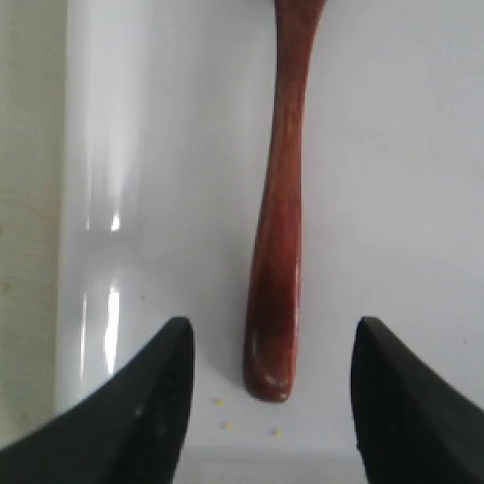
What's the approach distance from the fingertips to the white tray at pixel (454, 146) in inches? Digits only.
1.7

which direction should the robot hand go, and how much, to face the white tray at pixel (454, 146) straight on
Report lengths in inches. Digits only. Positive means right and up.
[+2.1, +1.6]

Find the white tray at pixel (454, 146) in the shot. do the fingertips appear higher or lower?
Lower

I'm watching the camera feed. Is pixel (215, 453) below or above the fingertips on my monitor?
Below

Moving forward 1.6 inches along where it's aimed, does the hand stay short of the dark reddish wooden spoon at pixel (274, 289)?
No

